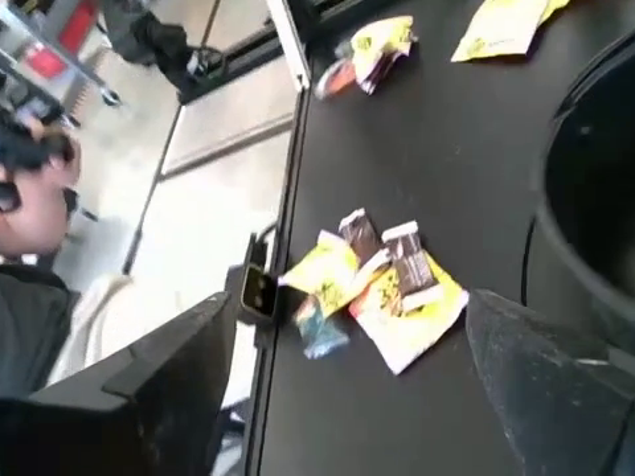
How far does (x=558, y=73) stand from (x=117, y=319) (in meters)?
0.713

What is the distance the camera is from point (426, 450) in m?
0.286

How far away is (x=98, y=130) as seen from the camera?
343.9 cm

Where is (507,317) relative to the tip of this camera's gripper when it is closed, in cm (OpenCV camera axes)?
(3.0, -0.1, -2.1)

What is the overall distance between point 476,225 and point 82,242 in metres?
2.728

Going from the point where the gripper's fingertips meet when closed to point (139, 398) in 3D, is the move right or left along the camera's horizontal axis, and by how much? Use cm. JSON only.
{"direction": "left", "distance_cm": 3.3}

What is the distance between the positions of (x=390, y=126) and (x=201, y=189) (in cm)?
182.0

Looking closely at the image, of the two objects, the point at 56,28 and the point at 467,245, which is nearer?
the point at 467,245

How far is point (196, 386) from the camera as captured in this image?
7.8 centimetres

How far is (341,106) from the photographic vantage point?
0.513 m

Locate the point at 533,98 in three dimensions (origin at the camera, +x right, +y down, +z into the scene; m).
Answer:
(0.187, -0.121, 0.372)

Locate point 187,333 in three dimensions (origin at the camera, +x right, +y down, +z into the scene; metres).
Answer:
(-0.023, 0.017, 0.077)

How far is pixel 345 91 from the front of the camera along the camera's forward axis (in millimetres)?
523

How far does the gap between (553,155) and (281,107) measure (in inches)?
78.86

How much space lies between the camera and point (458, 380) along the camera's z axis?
0.297 metres

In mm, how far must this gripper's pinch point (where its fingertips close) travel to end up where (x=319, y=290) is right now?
263

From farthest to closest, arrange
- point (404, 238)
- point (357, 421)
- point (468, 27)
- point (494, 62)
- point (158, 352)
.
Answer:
point (468, 27)
point (494, 62)
point (404, 238)
point (357, 421)
point (158, 352)

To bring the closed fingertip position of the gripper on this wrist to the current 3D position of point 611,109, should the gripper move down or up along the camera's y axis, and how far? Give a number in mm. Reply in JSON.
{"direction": "up", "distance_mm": 83}

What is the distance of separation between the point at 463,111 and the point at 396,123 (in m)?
0.070

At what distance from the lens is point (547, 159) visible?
0.647 ft

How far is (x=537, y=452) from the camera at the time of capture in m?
0.081

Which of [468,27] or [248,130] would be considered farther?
[248,130]

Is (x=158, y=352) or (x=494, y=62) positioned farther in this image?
(x=494, y=62)

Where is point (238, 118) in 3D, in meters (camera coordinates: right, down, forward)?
(-0.418, -0.635, 2.269)

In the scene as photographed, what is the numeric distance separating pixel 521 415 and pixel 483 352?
17 mm

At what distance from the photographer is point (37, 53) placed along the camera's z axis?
330.0 cm

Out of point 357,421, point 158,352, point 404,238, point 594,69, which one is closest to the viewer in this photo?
point 158,352
